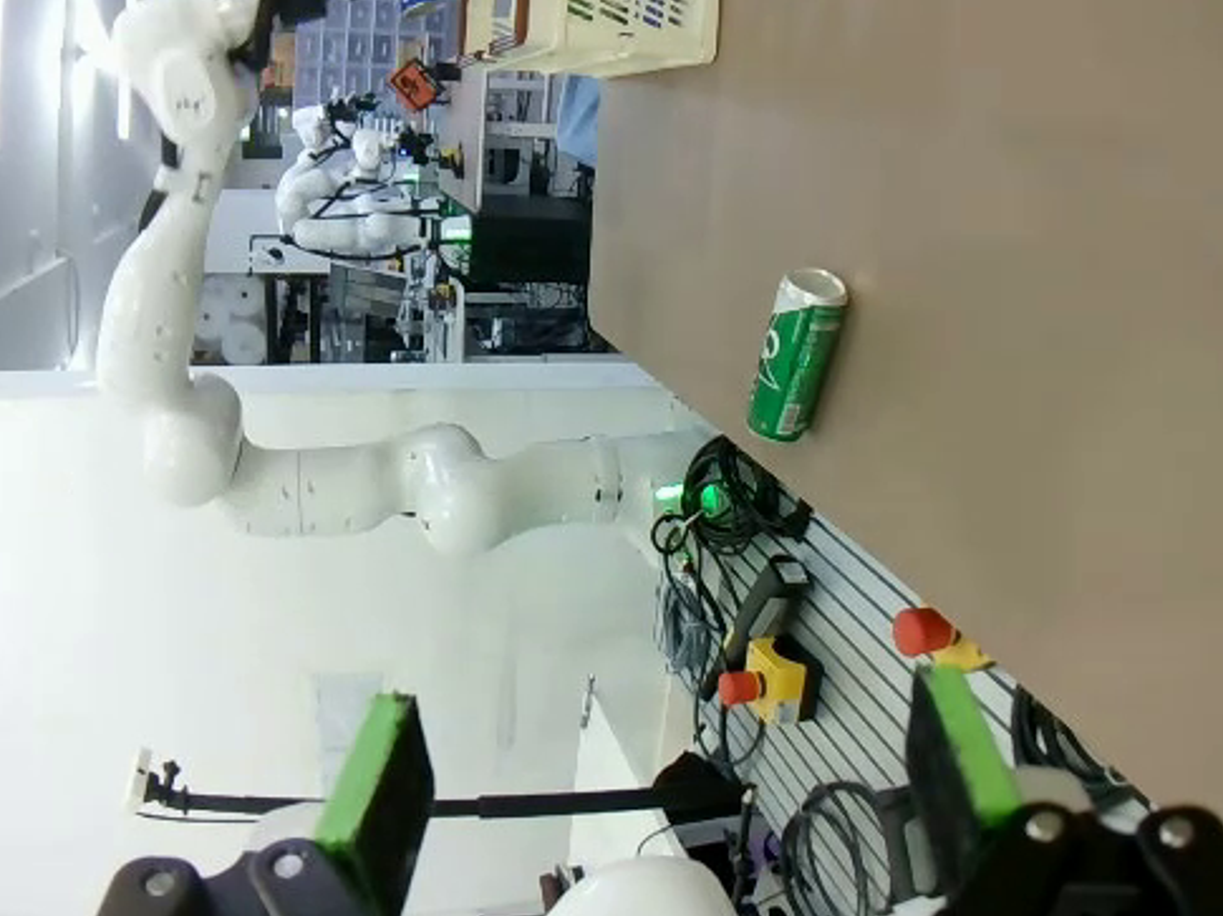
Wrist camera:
Does the green can located at (808, 316) fall inside the right half of the frame? Format: JSON
Answer: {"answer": "yes"}
If the wrist turned the camera away from the green can located at (808, 316), would it be turning right or left? Format: JSON
Answer: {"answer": "left"}
